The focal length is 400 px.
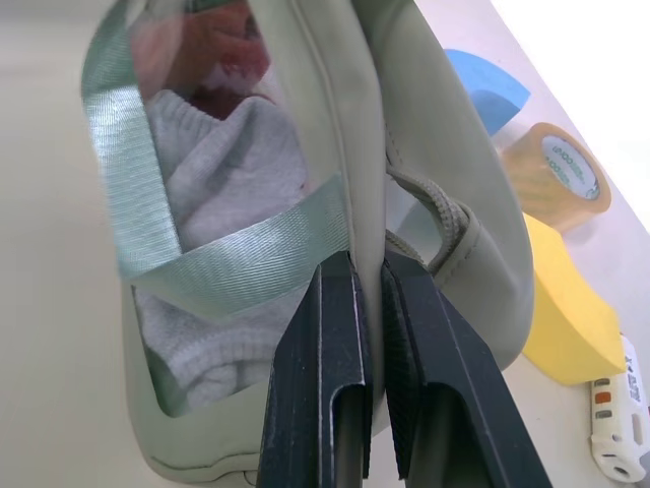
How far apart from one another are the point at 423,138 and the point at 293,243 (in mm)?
48

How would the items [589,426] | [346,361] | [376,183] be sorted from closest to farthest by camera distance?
[346,361]
[376,183]
[589,426]

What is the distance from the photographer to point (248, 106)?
0.528 feet

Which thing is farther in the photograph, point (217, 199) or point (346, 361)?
point (217, 199)

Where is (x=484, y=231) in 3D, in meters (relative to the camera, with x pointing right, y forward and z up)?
(0.040, 0.097, 0.003)

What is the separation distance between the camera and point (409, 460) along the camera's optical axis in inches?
2.60

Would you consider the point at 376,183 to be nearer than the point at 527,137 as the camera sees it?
Yes

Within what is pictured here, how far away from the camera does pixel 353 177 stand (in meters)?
0.09

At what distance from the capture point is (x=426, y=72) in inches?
4.49

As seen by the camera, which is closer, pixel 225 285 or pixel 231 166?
pixel 225 285

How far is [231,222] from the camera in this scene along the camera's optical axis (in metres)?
0.15

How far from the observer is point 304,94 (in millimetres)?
100

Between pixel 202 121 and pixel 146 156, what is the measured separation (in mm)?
27

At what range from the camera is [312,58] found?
9.7 centimetres

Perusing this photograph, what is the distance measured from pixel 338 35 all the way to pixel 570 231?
0.39 m

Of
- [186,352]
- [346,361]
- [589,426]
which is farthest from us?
[589,426]

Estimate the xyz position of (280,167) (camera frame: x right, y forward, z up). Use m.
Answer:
(-0.015, 0.159, 0.030)

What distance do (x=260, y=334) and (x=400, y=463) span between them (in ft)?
0.23

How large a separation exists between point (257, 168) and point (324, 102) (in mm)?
68

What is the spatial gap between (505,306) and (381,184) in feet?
0.14

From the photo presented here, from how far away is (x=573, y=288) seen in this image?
11.01 inches

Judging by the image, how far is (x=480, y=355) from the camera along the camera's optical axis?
6.3cm

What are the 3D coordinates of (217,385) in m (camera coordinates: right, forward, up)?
(-0.034, 0.134, -0.048)
